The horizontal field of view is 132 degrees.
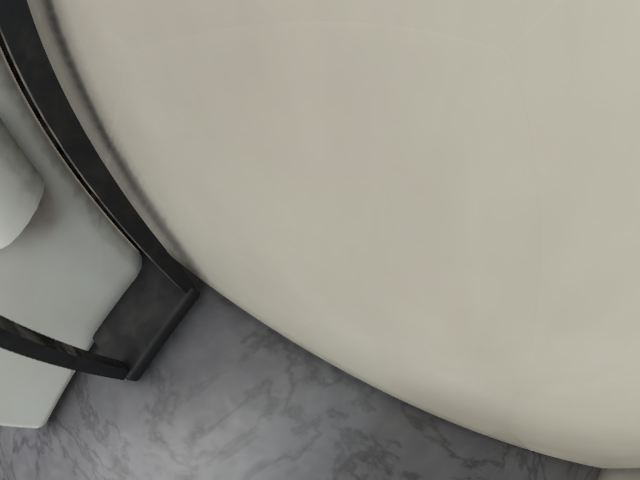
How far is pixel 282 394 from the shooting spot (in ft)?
1.335

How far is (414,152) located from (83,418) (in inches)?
26.20

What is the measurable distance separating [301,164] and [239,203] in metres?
0.064

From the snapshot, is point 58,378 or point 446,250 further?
point 58,378

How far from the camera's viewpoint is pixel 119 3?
0.214 ft

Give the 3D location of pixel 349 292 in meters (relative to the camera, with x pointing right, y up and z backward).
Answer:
(0.017, -0.031, -0.159)

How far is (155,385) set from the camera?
38.8 centimetres

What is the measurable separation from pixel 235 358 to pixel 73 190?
36.7 cm

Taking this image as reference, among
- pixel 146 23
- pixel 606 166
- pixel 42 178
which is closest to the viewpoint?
pixel 606 166

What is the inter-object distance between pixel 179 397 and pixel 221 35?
50.8 centimetres

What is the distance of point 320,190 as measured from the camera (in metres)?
0.101

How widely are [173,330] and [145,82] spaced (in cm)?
44.7

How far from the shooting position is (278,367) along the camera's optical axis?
430 mm

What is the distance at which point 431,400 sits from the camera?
0.298 meters

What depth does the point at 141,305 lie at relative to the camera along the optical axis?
423 mm

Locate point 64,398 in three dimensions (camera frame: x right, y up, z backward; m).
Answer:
(-0.527, -0.327, -0.333)

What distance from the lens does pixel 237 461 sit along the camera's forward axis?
0.339 metres

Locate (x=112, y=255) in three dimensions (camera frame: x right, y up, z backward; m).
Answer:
(-0.345, -0.026, -0.373)

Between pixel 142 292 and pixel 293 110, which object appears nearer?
pixel 293 110

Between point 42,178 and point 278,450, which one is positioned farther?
point 278,450

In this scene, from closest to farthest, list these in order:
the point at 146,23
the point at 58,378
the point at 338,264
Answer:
1. the point at 146,23
2. the point at 338,264
3. the point at 58,378

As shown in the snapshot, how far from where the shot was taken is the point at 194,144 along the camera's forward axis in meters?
0.124

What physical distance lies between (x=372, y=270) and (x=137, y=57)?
0.151 metres
